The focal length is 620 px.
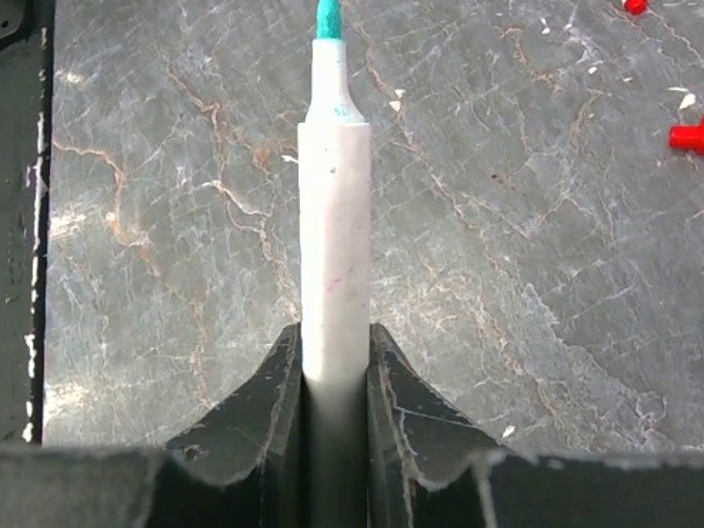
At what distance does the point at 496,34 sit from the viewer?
30.1 centimetres

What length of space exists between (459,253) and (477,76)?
0.295 ft

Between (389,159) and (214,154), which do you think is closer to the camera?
(389,159)

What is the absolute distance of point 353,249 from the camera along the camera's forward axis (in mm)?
104

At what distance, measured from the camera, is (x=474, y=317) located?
26.0 centimetres

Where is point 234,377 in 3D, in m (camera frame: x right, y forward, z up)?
(-0.054, 0.284, -0.052)

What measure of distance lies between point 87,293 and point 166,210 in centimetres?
6.1

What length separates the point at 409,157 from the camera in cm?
29.4

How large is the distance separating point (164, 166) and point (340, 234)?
260mm

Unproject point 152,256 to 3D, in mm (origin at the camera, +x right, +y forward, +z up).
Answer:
(-104, 321, 4)

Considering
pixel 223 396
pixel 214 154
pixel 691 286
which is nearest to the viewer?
pixel 691 286

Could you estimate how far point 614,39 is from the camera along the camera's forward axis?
0.924 ft

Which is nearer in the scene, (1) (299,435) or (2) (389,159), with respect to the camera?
(1) (299,435)

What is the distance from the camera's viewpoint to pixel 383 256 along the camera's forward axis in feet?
0.924

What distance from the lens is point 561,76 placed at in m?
0.283

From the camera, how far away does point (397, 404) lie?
0.308 ft

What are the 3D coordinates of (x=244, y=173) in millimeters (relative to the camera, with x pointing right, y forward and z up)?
(-56, 320, 47)

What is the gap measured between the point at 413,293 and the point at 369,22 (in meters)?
0.153

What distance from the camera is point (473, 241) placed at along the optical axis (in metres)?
0.271

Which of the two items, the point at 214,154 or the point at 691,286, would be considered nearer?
the point at 691,286

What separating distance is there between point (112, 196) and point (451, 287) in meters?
0.198

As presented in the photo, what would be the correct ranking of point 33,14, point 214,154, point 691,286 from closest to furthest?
1. point 691,286
2. point 214,154
3. point 33,14

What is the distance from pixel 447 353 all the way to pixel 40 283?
22.8 centimetres
